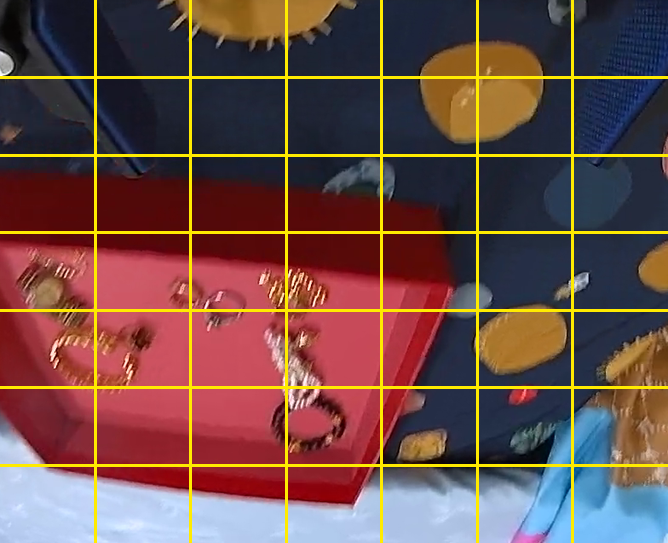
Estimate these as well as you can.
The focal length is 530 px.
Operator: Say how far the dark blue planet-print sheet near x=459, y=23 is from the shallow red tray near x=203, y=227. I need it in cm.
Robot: approximately 11.6 cm
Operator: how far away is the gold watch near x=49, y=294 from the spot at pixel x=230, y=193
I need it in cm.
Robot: approximately 12.6 cm
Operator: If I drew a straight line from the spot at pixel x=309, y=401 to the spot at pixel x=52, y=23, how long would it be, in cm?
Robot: approximately 27.9 cm
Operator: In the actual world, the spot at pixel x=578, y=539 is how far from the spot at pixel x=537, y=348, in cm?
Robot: approximately 21.1 cm
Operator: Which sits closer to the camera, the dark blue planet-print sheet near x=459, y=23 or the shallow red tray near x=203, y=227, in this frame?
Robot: the dark blue planet-print sheet
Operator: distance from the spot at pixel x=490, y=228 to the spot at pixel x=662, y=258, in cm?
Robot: approximately 9.9 cm
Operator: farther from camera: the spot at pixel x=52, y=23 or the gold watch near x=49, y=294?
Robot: the gold watch near x=49, y=294
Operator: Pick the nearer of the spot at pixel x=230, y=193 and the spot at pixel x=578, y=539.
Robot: the spot at pixel x=230, y=193
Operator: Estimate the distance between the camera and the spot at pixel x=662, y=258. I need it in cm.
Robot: approximately 23.2 cm
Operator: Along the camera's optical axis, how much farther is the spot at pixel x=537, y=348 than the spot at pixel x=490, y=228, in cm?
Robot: approximately 6.3 cm
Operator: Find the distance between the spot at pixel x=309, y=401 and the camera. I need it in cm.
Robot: approximately 31.8 cm
